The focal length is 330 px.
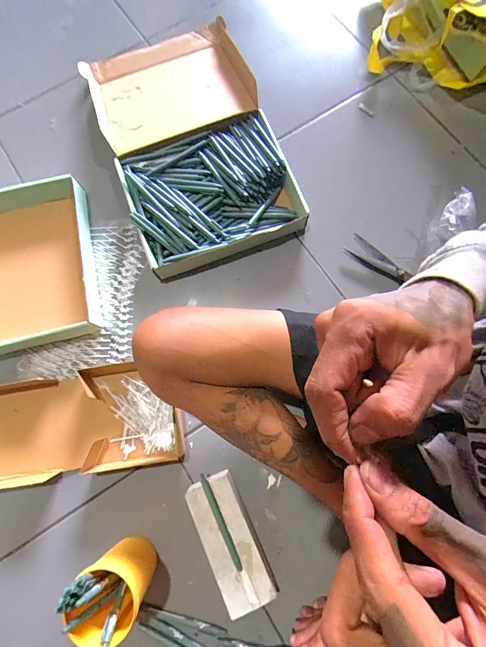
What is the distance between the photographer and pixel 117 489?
0.55 meters

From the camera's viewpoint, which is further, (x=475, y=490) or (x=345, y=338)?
(x=475, y=490)

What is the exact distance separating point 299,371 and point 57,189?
0.56 metres

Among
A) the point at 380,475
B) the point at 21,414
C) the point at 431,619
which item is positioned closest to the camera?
the point at 431,619

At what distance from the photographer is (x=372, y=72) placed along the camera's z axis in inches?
26.74

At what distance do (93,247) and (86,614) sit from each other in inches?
22.21

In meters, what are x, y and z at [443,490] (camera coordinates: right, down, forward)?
(0.228, 0.190, 0.371)

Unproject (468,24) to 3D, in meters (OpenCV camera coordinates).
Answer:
(0.405, -0.537, 0.585)

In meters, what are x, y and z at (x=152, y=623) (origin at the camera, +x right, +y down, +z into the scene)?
(-0.135, 0.449, 0.488)

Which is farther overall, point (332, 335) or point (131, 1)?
point (131, 1)

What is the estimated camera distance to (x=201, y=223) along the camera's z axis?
605mm

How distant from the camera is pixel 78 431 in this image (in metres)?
0.56

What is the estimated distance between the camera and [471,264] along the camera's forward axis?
22.1 centimetres

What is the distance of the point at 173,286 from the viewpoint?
612 mm

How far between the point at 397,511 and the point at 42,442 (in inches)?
22.97

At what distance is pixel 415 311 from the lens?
18.1 centimetres

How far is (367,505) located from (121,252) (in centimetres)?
60.1

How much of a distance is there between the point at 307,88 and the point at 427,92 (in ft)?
0.85

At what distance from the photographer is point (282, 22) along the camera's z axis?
569mm

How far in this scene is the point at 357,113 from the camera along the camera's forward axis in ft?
2.24

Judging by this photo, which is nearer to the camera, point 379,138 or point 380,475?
point 380,475

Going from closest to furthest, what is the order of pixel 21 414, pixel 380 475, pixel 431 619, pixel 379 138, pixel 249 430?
1. pixel 431 619
2. pixel 380 475
3. pixel 249 430
4. pixel 21 414
5. pixel 379 138

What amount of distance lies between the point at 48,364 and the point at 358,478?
1.920ft
